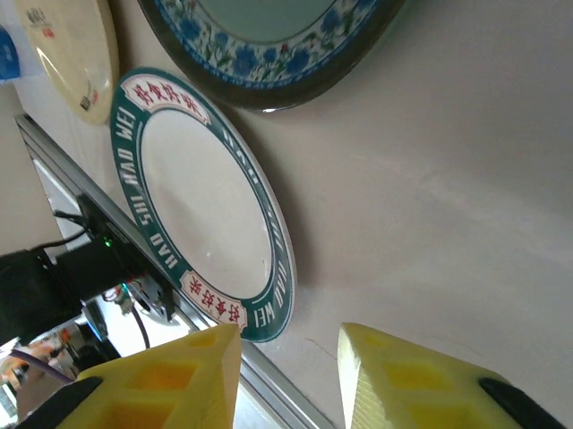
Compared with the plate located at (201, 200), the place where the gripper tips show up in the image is lower.
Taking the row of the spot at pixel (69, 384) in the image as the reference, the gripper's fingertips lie above it.
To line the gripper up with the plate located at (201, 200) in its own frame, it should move 5.6 centimeters to the left and 2.1 centimeters down.
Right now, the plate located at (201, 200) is 14.9 centimeters from the gripper tips.
